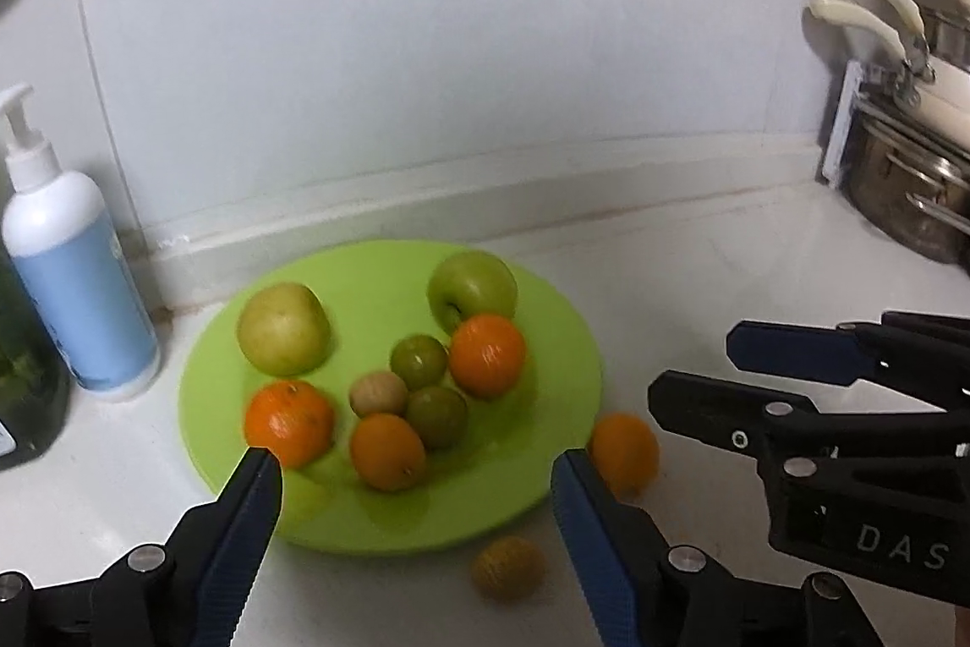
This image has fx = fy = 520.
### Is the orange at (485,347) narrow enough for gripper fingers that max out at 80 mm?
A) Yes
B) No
A

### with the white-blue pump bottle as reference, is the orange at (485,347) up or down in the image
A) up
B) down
B

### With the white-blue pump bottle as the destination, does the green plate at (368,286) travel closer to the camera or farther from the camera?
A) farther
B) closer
B

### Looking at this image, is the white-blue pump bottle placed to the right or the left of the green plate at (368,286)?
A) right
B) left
B

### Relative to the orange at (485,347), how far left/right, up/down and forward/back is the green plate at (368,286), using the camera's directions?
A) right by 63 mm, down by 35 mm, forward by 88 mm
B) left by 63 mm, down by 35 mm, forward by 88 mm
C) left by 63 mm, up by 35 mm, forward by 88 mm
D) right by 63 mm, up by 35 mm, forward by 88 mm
C

